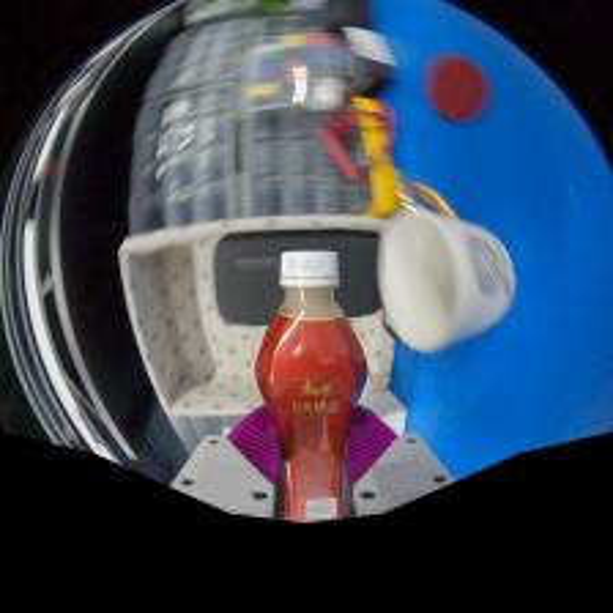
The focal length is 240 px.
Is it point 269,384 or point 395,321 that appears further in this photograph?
point 395,321

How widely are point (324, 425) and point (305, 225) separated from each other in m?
0.212

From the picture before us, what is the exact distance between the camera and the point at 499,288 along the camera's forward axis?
0.114m

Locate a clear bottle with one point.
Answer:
[307,384]

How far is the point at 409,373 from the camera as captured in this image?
297 millimetres

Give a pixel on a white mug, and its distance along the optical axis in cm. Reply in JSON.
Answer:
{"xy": [447, 277], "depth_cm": 11.2}

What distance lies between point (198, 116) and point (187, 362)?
0.405 m

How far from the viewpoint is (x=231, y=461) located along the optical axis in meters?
0.075

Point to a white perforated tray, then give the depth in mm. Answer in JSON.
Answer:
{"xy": [187, 307], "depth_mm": 326}

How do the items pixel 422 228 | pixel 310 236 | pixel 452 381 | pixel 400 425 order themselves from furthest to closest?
pixel 400 425 > pixel 310 236 > pixel 452 381 > pixel 422 228

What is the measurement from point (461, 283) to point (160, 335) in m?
0.350

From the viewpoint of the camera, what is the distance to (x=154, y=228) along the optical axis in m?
0.294

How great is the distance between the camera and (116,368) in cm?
28.2

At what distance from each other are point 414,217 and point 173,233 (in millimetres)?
232

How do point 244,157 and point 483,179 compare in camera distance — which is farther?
point 244,157

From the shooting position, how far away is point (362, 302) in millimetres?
303

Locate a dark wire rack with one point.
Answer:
(233, 138)

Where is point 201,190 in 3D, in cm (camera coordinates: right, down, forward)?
(-15.7, -16.9, 29.7)

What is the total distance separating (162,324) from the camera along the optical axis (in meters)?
0.304

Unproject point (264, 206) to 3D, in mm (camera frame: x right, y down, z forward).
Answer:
(-64, -143, 324)

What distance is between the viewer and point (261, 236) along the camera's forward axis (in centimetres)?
25.4
